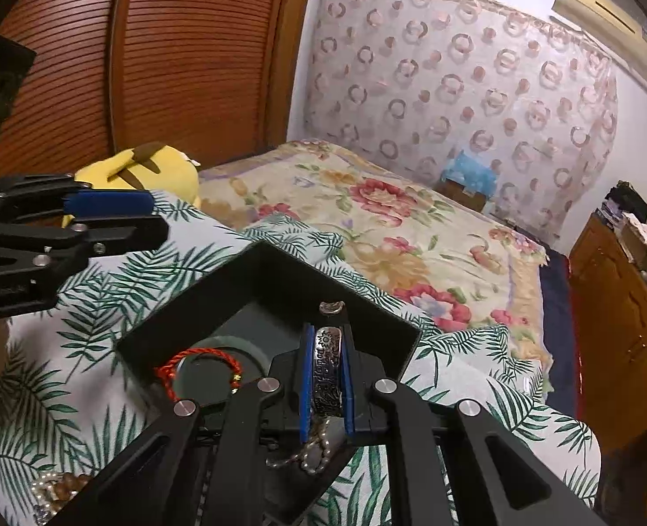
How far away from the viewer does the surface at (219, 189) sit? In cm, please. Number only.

77.8

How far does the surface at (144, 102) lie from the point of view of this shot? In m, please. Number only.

0.607

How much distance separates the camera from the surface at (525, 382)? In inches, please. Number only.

17.2

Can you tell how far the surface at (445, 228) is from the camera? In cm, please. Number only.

93.9

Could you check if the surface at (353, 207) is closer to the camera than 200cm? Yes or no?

yes

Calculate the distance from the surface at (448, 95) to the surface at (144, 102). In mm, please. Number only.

1726

